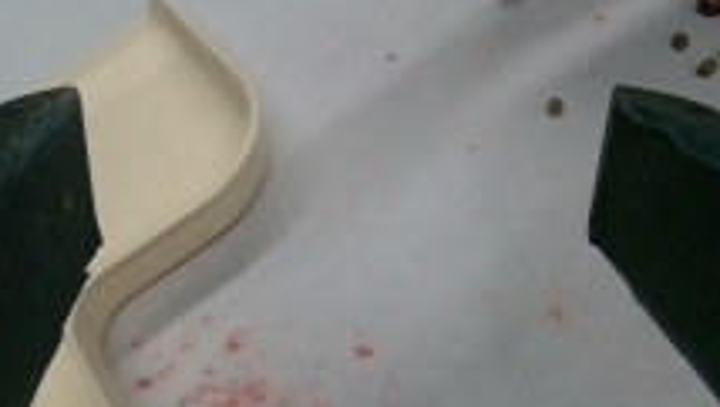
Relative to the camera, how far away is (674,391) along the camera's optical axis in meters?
0.159

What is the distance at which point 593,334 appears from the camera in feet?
0.552

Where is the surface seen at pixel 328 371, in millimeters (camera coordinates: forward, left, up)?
(172, 8, -39)

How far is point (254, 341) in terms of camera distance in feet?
0.588

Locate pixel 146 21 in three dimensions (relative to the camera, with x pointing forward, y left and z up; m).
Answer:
(0.248, 0.075, 0.064)

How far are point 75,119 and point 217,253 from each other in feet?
0.331

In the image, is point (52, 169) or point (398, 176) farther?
point (398, 176)

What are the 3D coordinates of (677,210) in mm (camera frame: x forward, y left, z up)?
(89, -37, -1)

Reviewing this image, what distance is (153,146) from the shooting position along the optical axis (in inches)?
8.66

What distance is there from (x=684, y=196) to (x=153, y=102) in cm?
18.0

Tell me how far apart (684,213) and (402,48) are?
151 millimetres

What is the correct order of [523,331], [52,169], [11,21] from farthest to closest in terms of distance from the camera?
[11,21] > [523,331] > [52,169]

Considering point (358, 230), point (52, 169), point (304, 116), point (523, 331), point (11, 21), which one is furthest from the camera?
point (11, 21)

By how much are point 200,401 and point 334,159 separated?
76 mm

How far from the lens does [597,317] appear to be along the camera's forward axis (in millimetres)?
170

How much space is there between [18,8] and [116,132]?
0.313ft

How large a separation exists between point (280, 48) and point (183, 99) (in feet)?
0.119

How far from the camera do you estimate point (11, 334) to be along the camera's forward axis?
7.9 cm

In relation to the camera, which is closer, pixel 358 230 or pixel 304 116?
pixel 358 230

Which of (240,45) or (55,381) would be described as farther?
(240,45)

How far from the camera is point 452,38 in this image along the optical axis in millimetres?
228

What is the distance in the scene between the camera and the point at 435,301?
17.9cm

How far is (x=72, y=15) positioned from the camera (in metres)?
0.268
